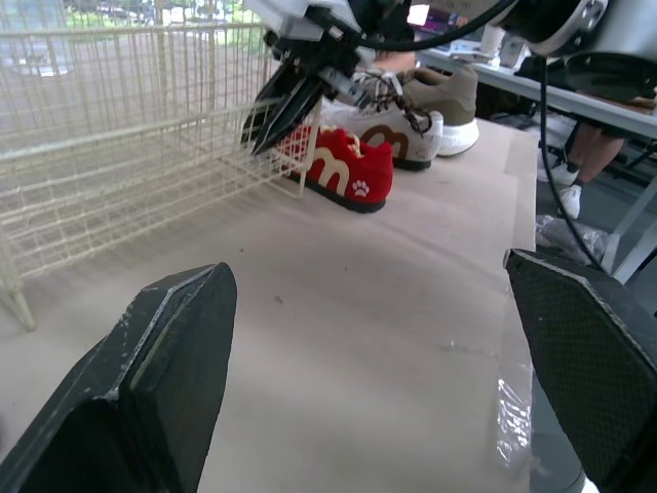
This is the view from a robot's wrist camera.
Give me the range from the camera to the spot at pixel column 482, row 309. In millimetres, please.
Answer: 312 millimetres
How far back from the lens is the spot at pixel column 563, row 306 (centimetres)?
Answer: 7.7 centimetres
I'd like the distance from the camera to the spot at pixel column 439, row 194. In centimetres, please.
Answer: 45.7 centimetres
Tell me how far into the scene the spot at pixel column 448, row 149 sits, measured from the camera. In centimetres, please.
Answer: 53.4 centimetres
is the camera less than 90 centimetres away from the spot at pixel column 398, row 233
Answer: yes
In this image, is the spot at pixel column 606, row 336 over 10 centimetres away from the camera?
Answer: no
